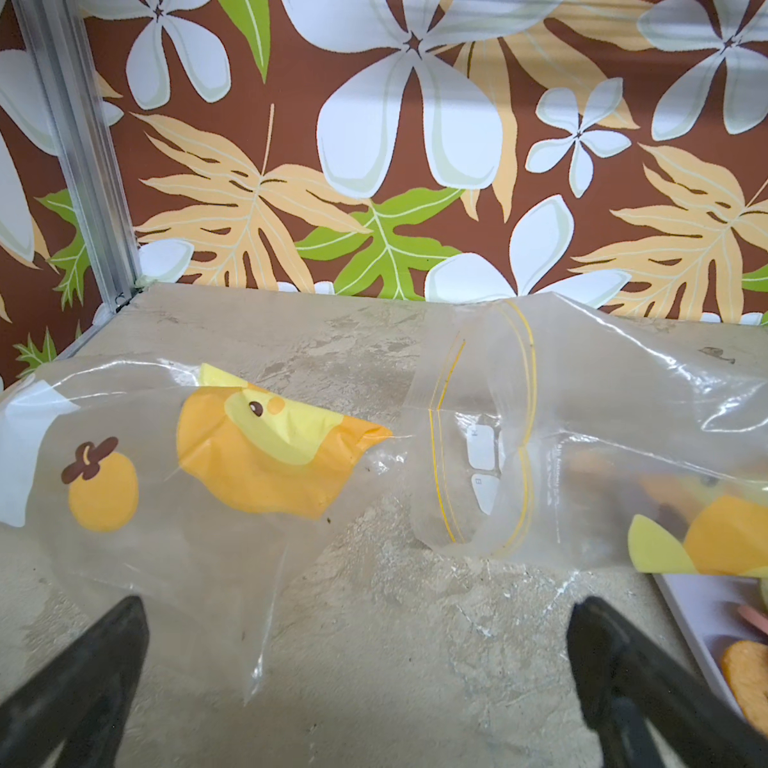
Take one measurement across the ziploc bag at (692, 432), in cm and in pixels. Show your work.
Real size: about 9.2 cm
Opposite edges: (685, 572), (697, 351)
Size in pixels = sqrt((697 - 685)^2 + (572 - 351)^2) = 221 px
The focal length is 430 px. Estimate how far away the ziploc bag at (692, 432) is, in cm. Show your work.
Depth = focal length * real size / size in pixels = 430 * 9.2 / 221 = 17.9 cm
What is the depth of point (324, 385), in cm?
34.6
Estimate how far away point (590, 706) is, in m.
0.089
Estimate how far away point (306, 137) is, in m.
0.434
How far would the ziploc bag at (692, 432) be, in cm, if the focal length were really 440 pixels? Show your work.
Depth = focal length * real size / size in pixels = 440 * 9.2 / 221 = 18.3 cm
